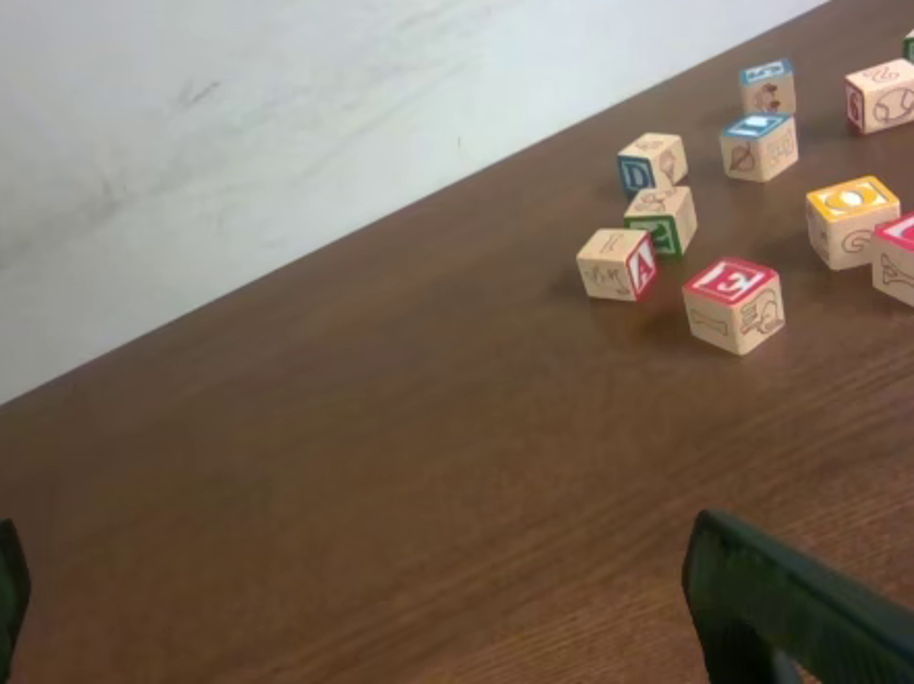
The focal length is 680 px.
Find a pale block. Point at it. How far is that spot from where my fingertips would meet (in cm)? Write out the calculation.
Where the fingertips would meet: pixel (354, 550), depth ~ 9.5 cm
Pale block: pixel (848, 206), depth ~ 32.0 cm
Forward = object depth - fingertip depth = 32.0 - 9.5 = 22.5 cm
Right of the fingertips ~ 23.5 cm
Down from the fingertips ~ -8.5 cm
Total distance = sqrt(forward**2 + right**2 + down**2) = sqrt(22.5**2 + 23.5**2 + (-8.5)**2) = 33.6 cm
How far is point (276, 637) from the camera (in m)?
0.301
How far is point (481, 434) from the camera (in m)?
0.348
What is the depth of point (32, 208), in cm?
58.6
